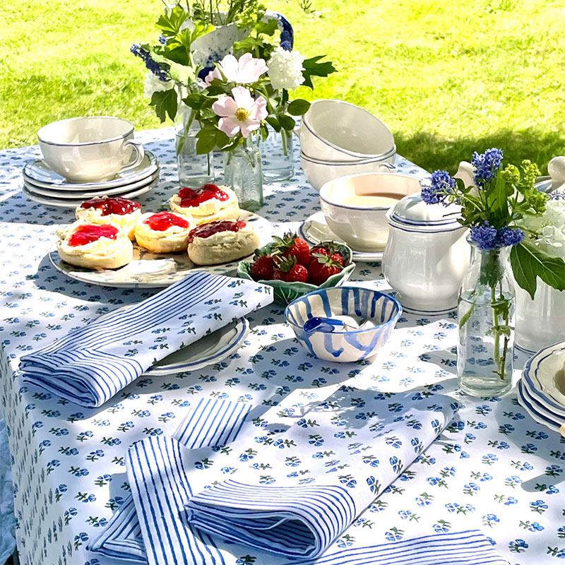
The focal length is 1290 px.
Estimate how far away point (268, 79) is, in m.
1.53
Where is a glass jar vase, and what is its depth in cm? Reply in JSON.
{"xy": [486, 323], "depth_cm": 113.9}
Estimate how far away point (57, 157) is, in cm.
162.2
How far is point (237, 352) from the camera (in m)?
1.26
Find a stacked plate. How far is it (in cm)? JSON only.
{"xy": [82, 191], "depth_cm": 163.7}
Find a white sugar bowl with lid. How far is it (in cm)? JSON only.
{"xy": [425, 255], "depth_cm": 127.6}
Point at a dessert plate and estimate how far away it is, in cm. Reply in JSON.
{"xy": [155, 265], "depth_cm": 142.9}
